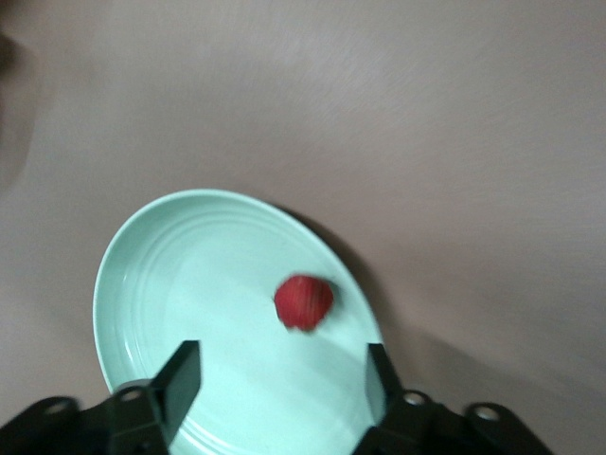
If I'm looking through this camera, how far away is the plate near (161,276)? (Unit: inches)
~9.7 inches
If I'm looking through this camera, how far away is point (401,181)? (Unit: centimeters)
~18.9 centimeters
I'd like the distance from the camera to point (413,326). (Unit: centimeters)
~19.9 centimeters
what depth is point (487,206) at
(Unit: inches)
~6.9 inches
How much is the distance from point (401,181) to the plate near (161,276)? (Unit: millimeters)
~167 millimeters
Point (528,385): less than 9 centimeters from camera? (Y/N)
N
